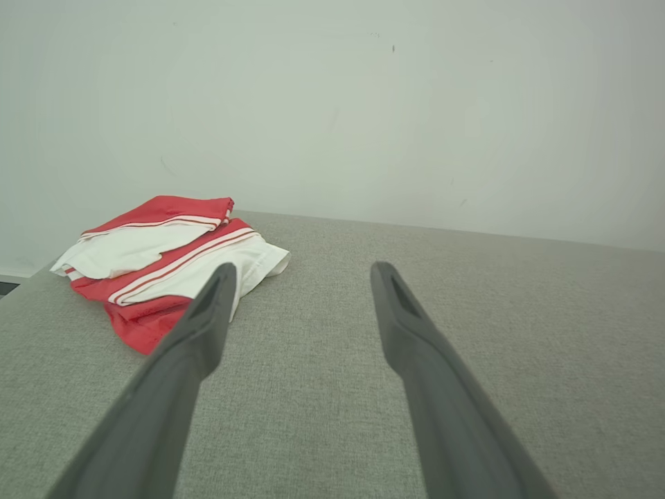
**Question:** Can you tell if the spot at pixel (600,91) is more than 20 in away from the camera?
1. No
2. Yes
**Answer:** 2.

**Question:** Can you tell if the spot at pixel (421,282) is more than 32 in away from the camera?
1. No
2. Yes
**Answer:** 1.

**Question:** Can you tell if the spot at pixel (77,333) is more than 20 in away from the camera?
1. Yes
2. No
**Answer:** 2.

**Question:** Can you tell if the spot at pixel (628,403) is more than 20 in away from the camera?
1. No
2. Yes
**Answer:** 1.

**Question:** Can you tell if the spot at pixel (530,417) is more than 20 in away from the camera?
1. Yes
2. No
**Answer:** 2.

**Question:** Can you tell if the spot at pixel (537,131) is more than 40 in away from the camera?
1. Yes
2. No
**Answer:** 2.

